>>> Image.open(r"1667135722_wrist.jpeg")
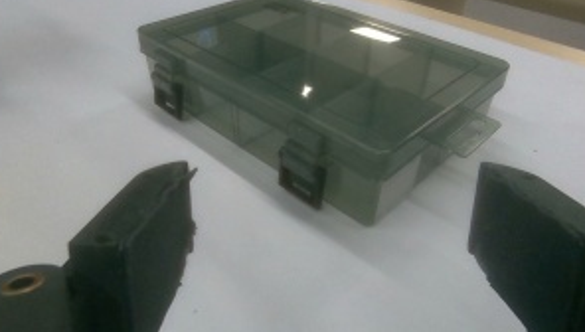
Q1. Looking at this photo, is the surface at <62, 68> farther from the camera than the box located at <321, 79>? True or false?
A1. true

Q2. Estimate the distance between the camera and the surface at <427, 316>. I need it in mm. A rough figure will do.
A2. 176 mm

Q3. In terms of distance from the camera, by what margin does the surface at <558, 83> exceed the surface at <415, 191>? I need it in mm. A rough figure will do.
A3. 100 mm

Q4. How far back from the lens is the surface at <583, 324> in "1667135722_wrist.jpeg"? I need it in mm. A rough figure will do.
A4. 69 mm

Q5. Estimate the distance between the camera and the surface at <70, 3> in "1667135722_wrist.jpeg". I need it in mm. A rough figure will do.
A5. 457 mm

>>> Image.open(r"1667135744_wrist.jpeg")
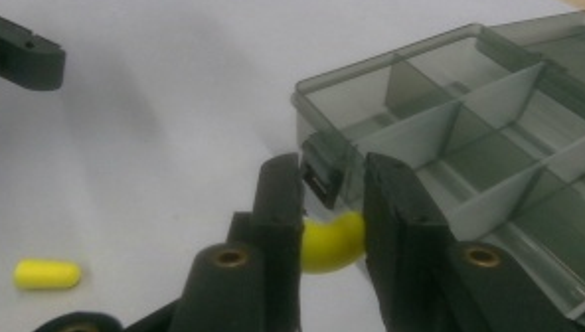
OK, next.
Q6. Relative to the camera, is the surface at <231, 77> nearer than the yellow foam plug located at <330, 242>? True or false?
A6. false

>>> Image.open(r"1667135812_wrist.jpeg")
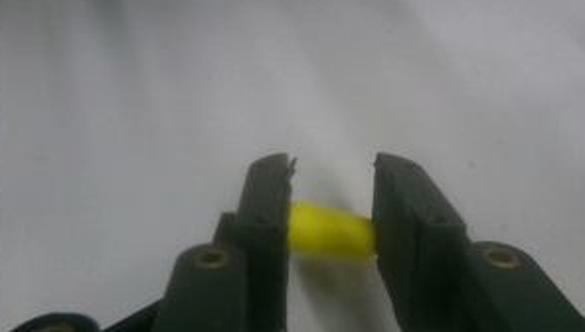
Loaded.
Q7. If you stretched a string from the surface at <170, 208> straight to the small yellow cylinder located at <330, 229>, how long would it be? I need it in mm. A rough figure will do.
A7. 61 mm

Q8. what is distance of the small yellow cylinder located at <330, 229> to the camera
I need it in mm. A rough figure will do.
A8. 87 mm

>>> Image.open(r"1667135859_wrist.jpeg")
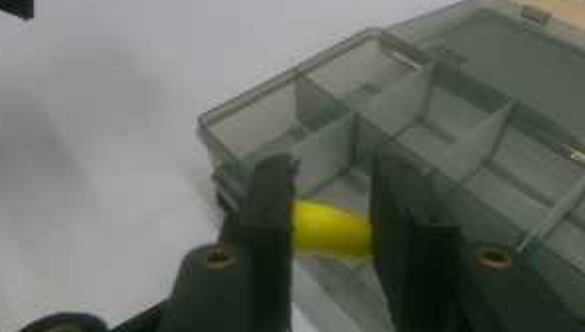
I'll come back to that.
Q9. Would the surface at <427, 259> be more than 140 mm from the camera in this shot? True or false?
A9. false

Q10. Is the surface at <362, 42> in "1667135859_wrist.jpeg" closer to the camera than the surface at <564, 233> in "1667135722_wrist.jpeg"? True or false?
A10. false

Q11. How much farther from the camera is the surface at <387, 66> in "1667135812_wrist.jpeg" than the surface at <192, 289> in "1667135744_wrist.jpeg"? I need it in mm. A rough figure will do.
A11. 90 mm

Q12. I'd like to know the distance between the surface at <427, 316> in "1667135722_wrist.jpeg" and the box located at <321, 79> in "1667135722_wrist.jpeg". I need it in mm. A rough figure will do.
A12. 154 mm

